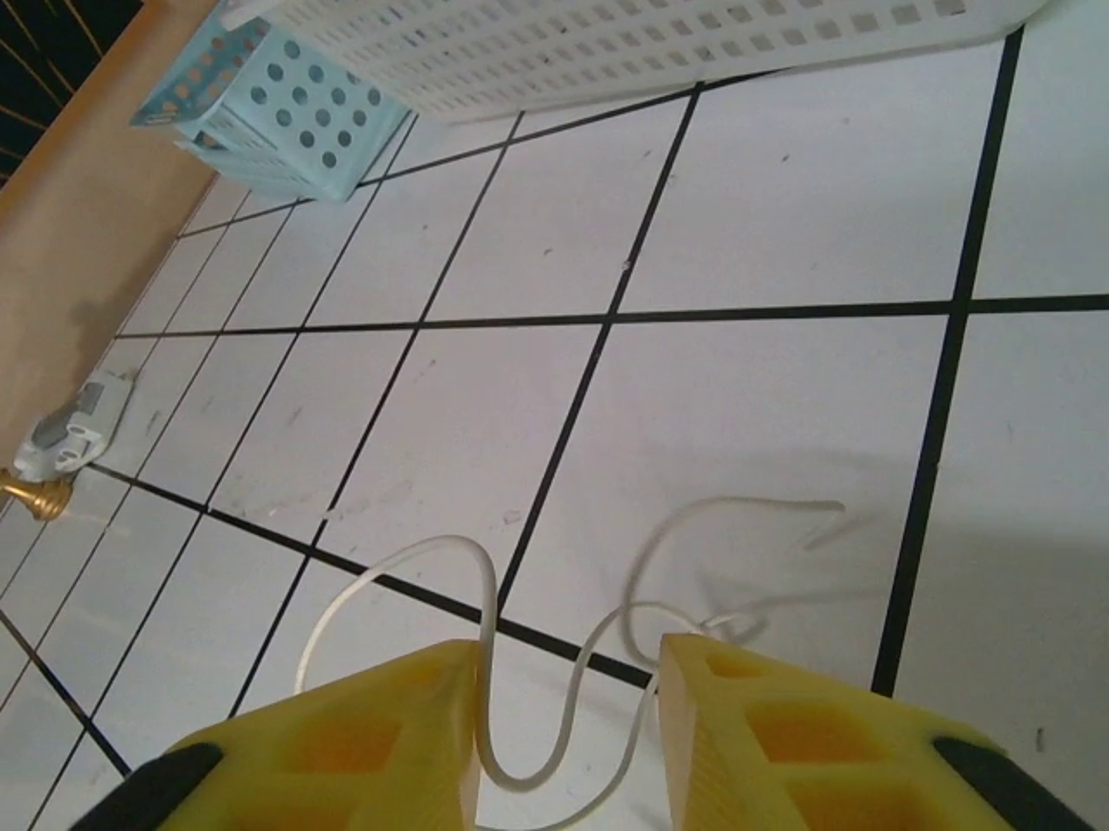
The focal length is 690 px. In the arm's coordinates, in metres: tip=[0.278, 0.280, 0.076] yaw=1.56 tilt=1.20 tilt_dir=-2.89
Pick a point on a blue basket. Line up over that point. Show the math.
Blue basket: at (286, 104)
Spot straight below the gripper: (754, 756)
Error right in the picture ≈ -0.162 m
Error up in the picture ≈ 0.320 m
Picture right, in the arm's axes = (cos(yaw), sin(yaw)) = (cos(1.56), sin(1.56)) = (0.011, 1.000)
Picture up, in the arm's axes = (-sin(yaw), cos(yaw)) = (-1.000, 0.011)
Move = error right × picture right + error up × picture up = -0.162 × (0.011, 1.000) + 0.320 × (-1.000, 0.011) = (-0.322, -0.158) m
Goal = tip + move = (0.278, 0.280) + (-0.322, -0.158) = (-0.044, 0.122) m
Distance to move = √((-0.322)² + (-0.158)²) = 0.359 m
Lined up before moving (within 0.02 m)? 0.359 ≥ 0.02, so no
